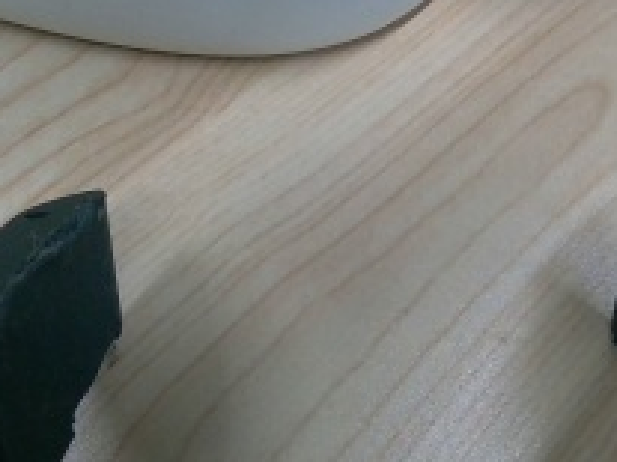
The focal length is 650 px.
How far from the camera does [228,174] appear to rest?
115 millimetres

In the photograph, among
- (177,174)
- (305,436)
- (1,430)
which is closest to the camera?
(1,430)

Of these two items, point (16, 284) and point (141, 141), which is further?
point (141, 141)

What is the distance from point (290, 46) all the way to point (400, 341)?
5.8cm

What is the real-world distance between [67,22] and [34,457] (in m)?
0.085

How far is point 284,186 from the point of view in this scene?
0.114m

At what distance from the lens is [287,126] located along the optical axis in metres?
0.120

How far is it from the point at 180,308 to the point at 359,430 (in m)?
0.034

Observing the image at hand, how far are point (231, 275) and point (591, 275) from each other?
6.0 centimetres

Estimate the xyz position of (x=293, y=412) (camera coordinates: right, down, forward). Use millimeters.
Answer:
(-2, 27, 97)

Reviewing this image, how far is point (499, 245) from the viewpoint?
0.356 ft

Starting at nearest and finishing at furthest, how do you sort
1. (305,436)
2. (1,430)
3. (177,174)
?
1. (1,430)
2. (305,436)
3. (177,174)

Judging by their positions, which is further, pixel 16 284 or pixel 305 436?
pixel 305 436

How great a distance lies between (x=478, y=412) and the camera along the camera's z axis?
96 mm

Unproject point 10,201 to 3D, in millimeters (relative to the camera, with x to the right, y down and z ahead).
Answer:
(-52, -5, 113)

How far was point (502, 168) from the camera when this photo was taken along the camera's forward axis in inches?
4.54

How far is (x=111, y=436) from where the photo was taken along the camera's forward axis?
96 mm

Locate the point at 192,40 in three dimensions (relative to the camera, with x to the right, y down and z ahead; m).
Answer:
(-0.021, -0.035, 0.120)

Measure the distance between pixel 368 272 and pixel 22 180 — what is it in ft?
0.206

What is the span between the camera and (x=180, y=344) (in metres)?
0.102

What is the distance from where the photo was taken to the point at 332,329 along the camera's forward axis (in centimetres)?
10.3

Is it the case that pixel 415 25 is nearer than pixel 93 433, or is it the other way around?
pixel 93 433
